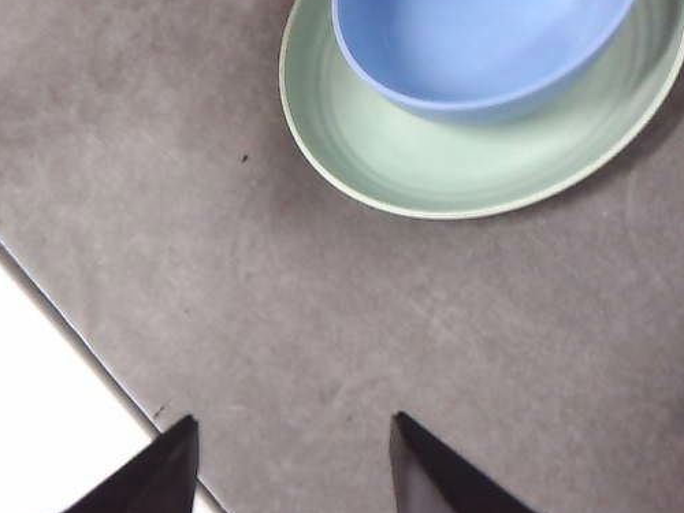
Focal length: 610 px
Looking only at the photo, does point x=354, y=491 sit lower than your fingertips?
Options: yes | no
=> yes
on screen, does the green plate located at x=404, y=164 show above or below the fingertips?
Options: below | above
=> above
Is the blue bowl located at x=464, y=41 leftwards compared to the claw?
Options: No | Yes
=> No
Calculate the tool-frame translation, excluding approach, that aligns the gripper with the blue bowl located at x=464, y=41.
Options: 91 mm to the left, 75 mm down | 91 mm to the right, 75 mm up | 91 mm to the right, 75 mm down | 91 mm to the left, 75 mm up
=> 91 mm to the right, 75 mm up
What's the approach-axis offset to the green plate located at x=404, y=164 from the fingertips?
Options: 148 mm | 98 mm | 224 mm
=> 224 mm
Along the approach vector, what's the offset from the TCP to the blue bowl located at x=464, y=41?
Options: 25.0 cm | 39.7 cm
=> 25.0 cm
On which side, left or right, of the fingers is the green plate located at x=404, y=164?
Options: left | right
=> right
